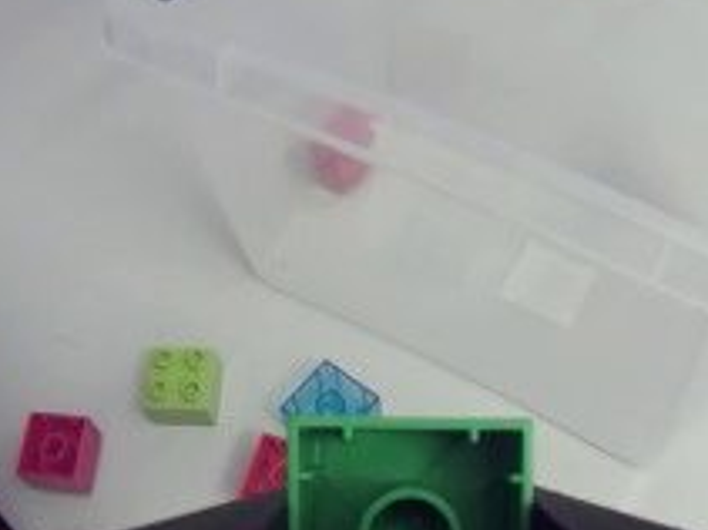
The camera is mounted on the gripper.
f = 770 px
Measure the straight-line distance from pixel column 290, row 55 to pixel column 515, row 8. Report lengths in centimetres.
11.3 centimetres
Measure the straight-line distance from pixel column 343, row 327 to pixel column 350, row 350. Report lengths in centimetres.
1.4 centimetres
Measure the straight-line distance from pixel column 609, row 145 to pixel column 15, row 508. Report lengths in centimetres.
35.0 centimetres
